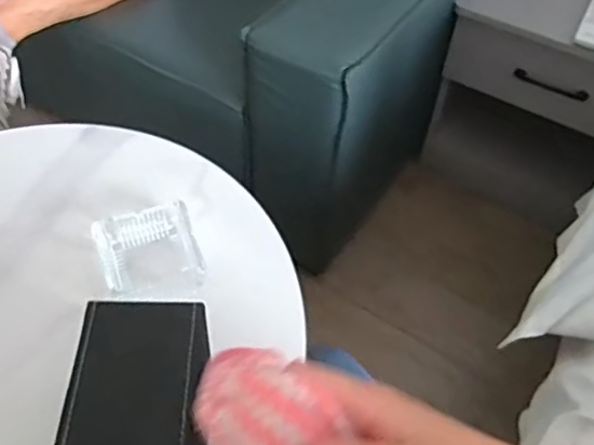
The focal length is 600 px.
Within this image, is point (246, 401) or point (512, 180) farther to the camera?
point (512, 180)

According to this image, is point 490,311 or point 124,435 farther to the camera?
point 490,311

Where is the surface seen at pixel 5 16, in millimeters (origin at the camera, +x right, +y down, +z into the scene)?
(-493, -348, 963)

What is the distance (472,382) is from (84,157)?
78.7cm

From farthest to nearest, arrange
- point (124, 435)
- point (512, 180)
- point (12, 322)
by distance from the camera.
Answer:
point (512, 180) → point (12, 322) → point (124, 435)

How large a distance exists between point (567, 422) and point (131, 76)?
0.89 meters

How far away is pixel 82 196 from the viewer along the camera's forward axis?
0.72 metres

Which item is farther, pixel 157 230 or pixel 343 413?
pixel 157 230

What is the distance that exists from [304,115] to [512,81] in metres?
0.45

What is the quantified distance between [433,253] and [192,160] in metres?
0.75

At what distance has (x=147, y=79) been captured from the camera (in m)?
1.09

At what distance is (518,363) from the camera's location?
118.8 cm

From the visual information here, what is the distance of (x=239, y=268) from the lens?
25.82 inches

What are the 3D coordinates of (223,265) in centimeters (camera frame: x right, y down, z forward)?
(-8.2, 4.4, 65.4)

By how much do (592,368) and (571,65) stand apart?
0.55 meters

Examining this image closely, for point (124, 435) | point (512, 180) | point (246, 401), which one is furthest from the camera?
point (512, 180)

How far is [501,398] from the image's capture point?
1.14 m

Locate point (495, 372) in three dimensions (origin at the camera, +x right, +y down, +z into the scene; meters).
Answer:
(0.358, 0.269, 1.166)

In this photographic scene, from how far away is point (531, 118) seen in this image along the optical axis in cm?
113.4

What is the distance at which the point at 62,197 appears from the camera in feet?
2.38

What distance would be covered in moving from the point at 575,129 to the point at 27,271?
3.030 feet

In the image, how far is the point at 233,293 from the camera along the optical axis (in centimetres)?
64.1

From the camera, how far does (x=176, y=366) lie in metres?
0.45
